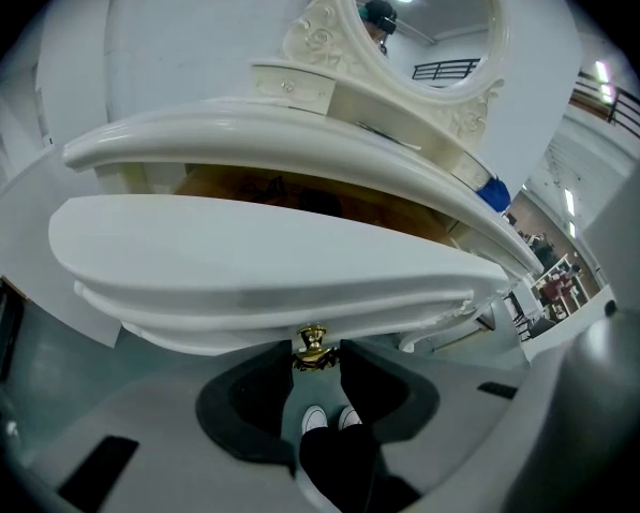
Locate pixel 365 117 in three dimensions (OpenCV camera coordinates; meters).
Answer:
(0.122, -0.376, 0.357)

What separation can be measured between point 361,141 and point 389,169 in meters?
0.026

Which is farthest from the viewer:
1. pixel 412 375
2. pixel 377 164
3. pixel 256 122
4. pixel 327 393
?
pixel 327 393

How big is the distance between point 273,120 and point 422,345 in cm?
117.3

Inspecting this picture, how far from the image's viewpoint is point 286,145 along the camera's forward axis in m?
0.079

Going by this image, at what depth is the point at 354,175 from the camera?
0.100 metres

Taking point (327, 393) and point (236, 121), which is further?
point (327, 393)

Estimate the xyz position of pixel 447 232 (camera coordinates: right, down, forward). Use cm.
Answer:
(17.4, -3.4, 18.9)

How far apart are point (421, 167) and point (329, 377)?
0.790m

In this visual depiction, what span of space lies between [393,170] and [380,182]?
1.3 cm

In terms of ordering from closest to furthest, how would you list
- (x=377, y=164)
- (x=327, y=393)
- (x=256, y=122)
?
(x=256, y=122) < (x=377, y=164) < (x=327, y=393)

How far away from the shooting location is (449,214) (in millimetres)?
140

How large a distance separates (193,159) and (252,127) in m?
0.044

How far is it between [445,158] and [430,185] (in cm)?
46.9

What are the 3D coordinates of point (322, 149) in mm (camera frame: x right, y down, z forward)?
(1, -61, 84)

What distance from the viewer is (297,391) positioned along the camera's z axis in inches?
20.91

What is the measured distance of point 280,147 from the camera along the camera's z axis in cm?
7.9

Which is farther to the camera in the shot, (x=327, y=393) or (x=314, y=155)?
(x=327, y=393)

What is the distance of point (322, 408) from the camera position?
51.1cm

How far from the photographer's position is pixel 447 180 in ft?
0.383

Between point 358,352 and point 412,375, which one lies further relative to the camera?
point 358,352

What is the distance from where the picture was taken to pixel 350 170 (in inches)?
3.77

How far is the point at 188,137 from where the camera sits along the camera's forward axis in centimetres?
6.7
